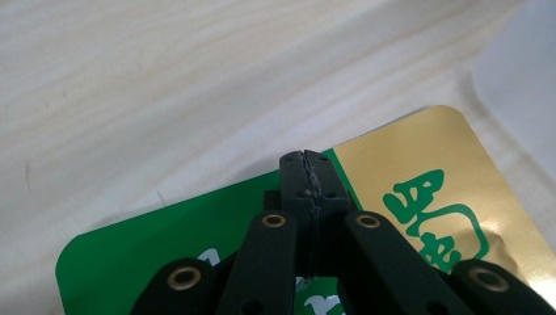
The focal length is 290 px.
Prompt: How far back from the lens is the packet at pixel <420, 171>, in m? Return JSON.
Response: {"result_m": 0.111}

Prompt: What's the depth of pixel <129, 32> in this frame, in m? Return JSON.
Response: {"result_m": 0.136}

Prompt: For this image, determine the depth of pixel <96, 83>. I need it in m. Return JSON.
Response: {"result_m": 0.125}

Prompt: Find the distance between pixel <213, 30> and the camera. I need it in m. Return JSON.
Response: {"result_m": 0.139}

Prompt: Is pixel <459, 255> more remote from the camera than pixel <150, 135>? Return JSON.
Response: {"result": false}

